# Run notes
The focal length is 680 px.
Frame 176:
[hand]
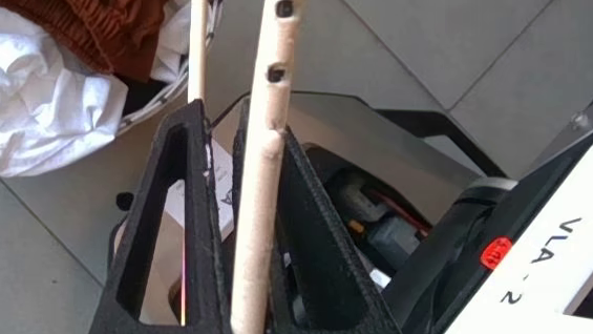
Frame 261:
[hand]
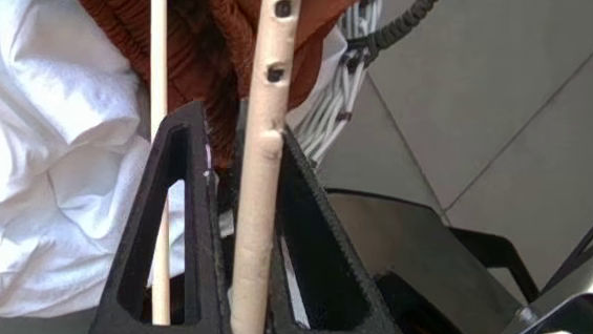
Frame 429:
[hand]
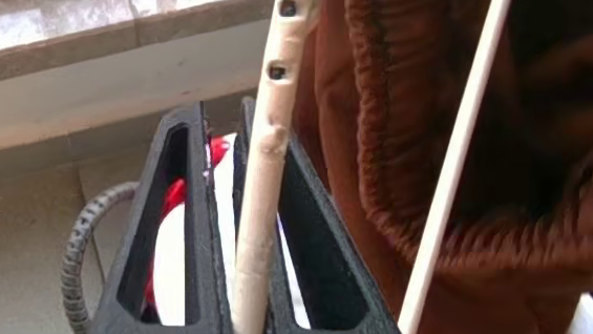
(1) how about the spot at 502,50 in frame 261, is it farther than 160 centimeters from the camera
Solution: No.
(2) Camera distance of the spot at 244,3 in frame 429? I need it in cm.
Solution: 63.1 centimeters.
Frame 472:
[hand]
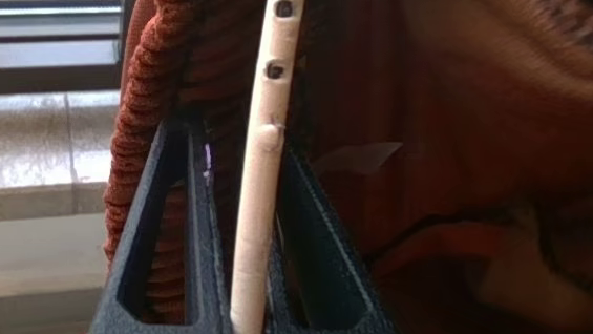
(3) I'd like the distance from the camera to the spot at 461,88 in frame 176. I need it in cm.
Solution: 123.8 centimeters.
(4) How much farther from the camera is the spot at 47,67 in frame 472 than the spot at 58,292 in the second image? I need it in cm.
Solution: 18.7 centimeters.
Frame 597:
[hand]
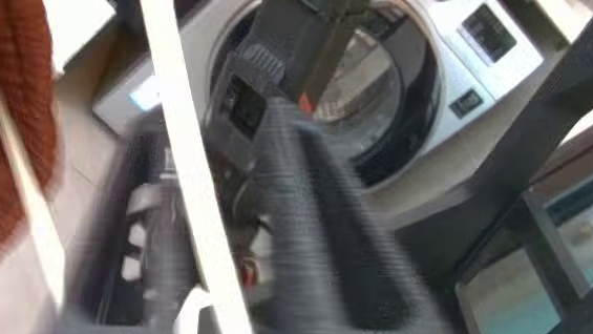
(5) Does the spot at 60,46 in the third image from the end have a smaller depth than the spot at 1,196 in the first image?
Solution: Yes.
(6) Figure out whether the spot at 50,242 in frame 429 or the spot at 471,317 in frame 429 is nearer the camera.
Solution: The spot at 471,317 in frame 429.
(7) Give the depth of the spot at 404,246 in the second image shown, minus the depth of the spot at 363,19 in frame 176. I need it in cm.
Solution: -53.0 centimeters.
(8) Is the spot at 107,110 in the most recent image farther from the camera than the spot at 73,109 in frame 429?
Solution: Yes.
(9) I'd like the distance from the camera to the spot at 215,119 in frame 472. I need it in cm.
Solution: 12.9 centimeters.
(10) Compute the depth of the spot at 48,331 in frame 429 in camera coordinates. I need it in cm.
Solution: 73.5 centimeters.
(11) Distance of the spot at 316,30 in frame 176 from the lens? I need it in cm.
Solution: 114.7 centimeters.
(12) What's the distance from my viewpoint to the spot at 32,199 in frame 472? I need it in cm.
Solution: 54.2 centimeters.
